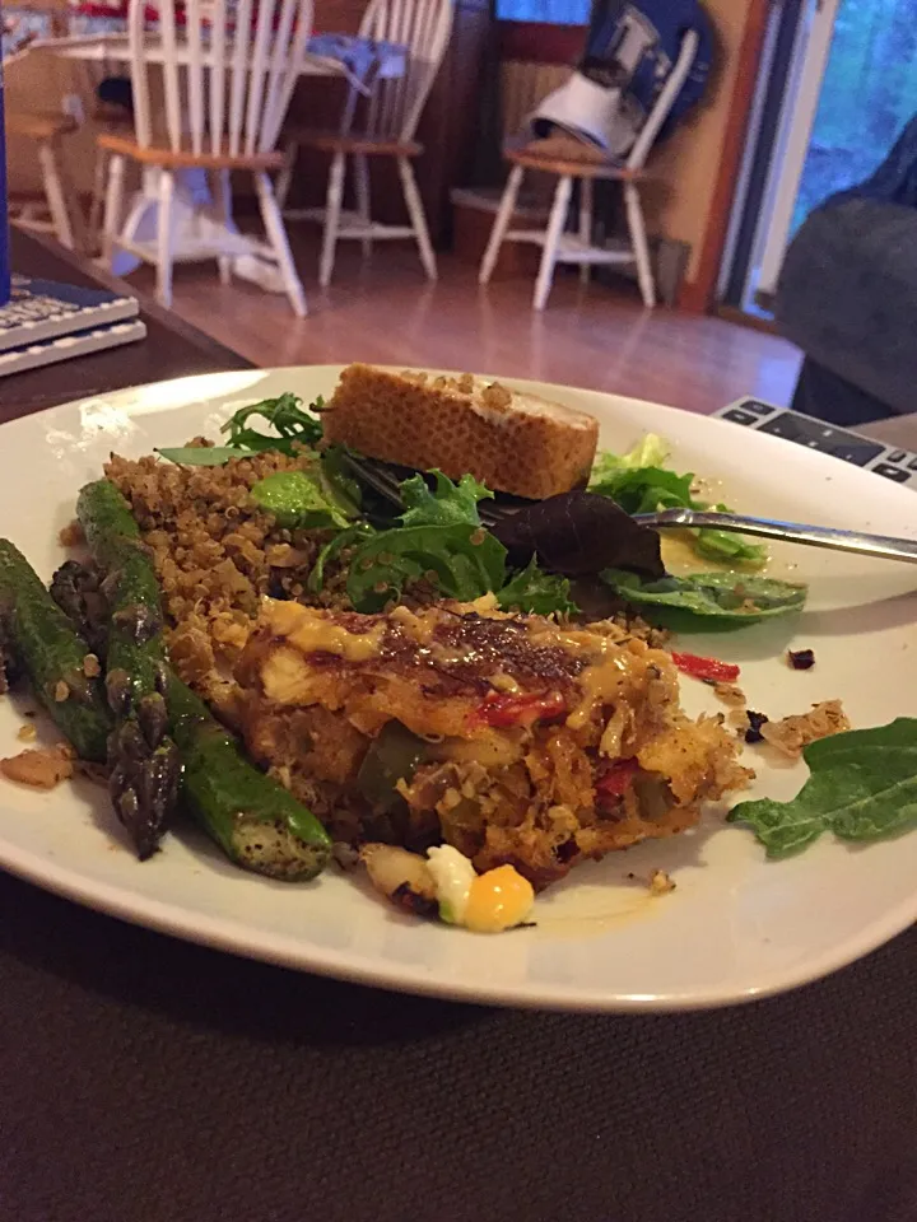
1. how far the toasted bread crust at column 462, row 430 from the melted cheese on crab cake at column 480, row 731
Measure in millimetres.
195 millimetres
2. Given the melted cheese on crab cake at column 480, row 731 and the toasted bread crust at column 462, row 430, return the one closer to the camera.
The melted cheese on crab cake
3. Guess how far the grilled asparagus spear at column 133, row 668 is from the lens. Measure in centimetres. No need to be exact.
36 centimetres
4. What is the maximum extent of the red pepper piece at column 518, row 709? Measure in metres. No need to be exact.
0.02 metres
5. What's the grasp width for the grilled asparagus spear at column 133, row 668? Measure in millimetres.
12 millimetres
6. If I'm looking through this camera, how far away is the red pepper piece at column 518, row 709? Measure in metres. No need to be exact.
0.33 metres
